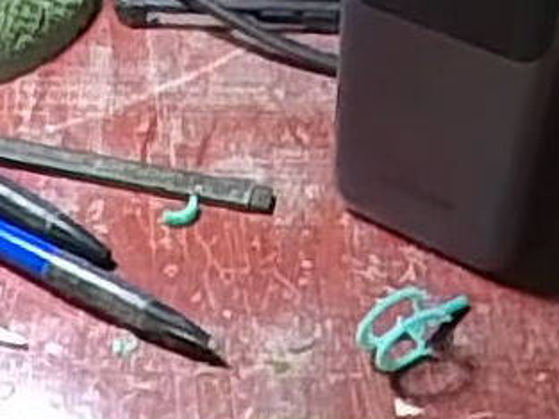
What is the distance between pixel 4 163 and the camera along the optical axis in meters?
0.35

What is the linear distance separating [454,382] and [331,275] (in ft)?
0.15

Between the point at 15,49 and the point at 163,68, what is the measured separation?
0.05 meters

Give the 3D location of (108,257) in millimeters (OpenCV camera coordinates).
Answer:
(-46, 13, 318)

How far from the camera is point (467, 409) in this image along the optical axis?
0.29m

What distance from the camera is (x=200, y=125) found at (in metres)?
0.36

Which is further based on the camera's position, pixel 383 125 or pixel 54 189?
pixel 54 189

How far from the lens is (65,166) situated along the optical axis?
0.34 m

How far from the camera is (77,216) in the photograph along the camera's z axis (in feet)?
1.11

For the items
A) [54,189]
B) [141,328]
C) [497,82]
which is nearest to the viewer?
[497,82]

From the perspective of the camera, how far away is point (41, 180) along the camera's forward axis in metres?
0.34

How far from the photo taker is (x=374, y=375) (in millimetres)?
298

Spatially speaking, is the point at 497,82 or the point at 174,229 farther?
the point at 174,229

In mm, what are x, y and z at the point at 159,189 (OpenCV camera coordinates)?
(-34, -6, 339)

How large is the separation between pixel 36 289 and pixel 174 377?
1.81 inches

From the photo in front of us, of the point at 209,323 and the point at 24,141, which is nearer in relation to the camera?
the point at 209,323

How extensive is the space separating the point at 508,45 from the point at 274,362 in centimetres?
9.7

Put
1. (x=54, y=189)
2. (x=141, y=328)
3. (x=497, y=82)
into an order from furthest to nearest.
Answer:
(x=54, y=189) → (x=141, y=328) → (x=497, y=82)

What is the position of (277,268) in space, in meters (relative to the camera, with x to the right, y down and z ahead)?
(-0.001, 0.016, 0.322)

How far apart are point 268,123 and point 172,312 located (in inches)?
3.25

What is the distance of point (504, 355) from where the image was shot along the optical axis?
30.3cm

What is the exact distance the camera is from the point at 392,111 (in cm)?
30.1
